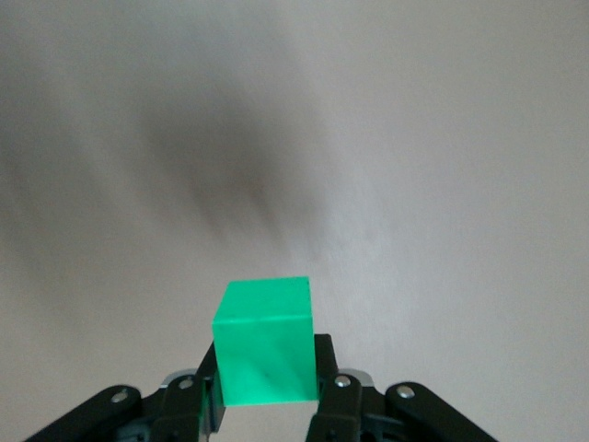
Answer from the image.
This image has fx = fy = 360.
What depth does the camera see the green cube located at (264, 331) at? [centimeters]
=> 12.0 cm.
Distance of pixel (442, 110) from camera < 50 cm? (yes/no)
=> Yes.
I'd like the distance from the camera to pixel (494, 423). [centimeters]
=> 30.4 cm.
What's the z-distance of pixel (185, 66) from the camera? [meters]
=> 0.260 m.
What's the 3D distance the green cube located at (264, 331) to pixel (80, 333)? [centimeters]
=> 24.3 cm.
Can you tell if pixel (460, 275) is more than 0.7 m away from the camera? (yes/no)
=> No.
